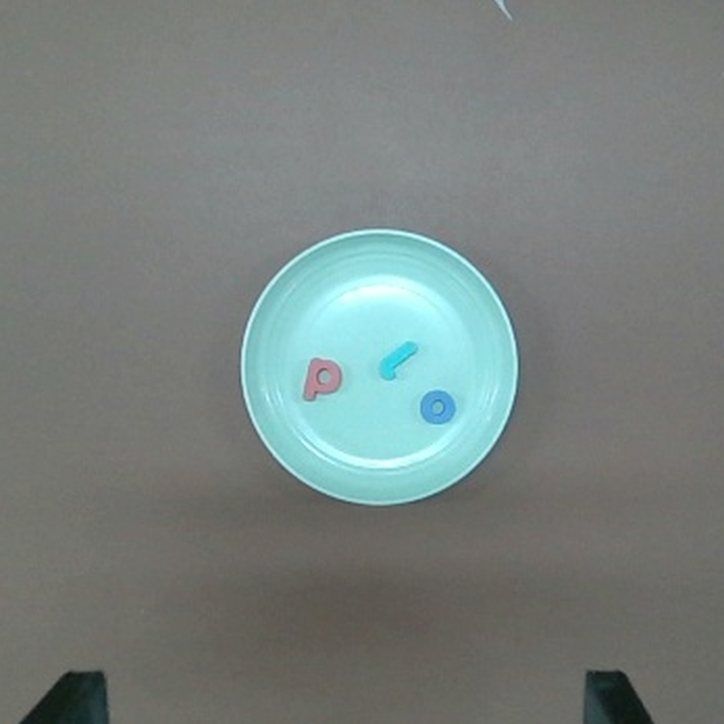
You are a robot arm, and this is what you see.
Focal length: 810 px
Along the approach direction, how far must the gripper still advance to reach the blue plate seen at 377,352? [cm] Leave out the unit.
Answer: 43.6
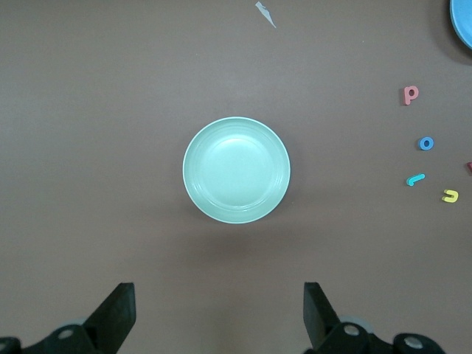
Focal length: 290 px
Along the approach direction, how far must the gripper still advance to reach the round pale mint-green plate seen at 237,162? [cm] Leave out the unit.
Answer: 38.3
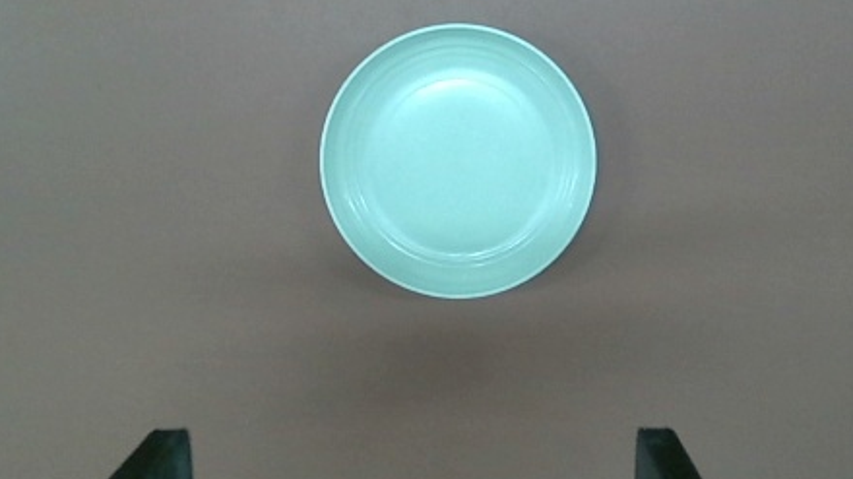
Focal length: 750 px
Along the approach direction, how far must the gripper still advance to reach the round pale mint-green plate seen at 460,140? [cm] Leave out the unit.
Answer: 39.5
